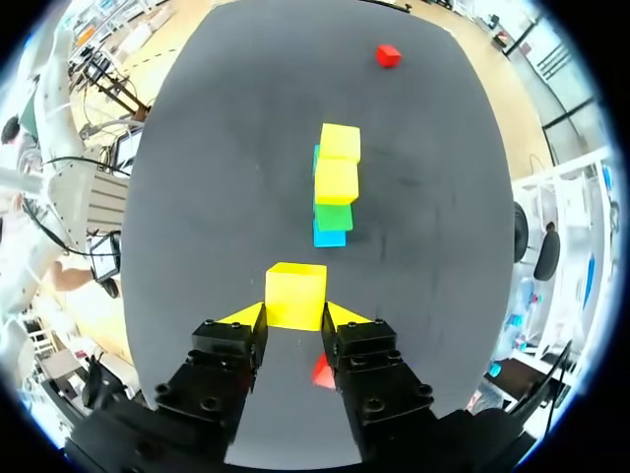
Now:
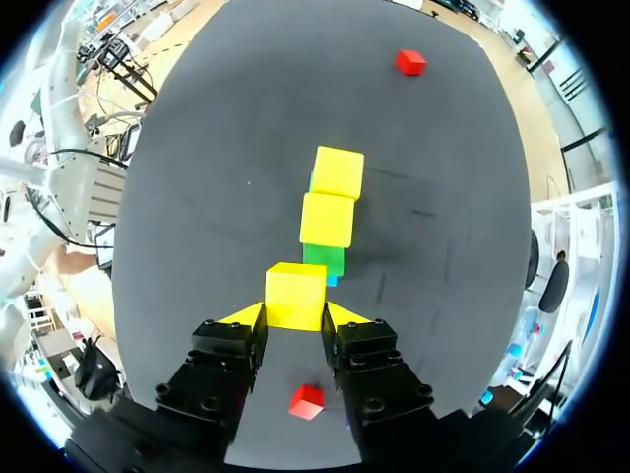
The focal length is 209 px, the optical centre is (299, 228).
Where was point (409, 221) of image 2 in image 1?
[398, 191]
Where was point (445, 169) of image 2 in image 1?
[425, 146]
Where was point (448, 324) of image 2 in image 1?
[447, 283]
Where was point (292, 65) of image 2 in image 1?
[282, 66]
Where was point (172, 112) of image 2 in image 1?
[172, 114]
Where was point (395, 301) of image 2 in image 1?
[396, 263]
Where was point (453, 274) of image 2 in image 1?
[444, 236]
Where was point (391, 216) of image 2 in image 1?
[382, 188]
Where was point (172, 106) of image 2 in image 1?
[172, 108]
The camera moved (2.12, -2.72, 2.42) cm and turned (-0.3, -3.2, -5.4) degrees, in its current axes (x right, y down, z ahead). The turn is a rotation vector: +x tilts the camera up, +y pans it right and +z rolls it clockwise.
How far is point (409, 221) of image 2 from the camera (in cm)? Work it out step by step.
In image 1: (398, 191)
Lens distortion: too large to triangulate
Estimated depth ~ 20.5 cm
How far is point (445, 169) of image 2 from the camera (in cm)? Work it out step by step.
In image 1: (425, 146)
Lens distortion: too large to triangulate
Estimated depth ~ 20.4 cm
